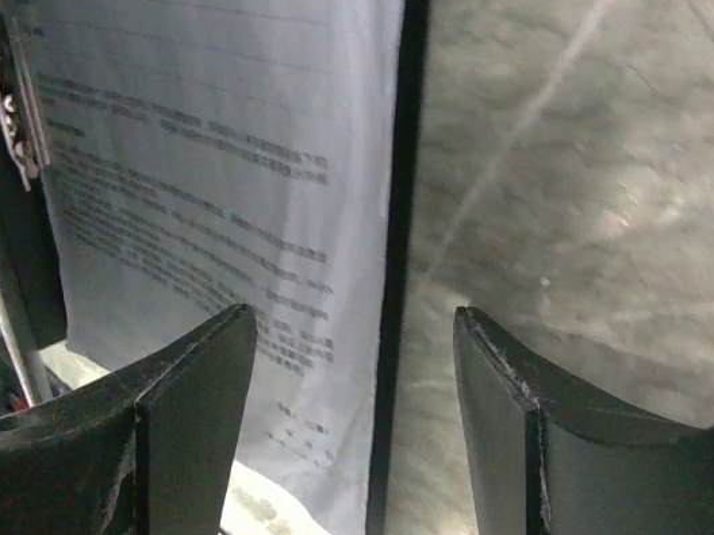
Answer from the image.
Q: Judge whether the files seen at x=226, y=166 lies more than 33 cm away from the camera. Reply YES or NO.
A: NO
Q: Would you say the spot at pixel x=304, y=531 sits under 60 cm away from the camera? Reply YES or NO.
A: YES
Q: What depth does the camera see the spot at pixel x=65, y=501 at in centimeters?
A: about 6.3 cm
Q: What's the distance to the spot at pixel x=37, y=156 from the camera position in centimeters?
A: about 26.5 cm
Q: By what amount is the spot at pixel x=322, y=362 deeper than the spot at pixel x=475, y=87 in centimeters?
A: about 7.1 cm
